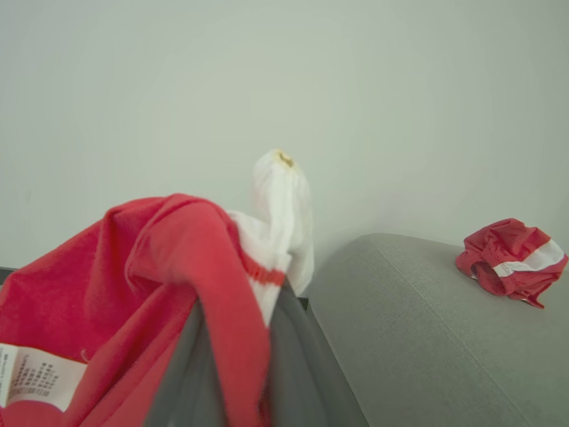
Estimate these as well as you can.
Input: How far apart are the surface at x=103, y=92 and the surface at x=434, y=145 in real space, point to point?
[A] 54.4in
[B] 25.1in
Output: [B]
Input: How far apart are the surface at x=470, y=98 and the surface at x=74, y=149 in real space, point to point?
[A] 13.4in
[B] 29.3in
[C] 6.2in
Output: [B]
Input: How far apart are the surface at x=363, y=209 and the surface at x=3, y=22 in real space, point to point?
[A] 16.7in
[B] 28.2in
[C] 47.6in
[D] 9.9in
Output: [B]
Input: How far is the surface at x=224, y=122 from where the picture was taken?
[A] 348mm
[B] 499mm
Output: [B]
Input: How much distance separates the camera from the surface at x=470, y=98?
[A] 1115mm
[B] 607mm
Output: [B]
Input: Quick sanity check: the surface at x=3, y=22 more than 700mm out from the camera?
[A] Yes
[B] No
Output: [B]
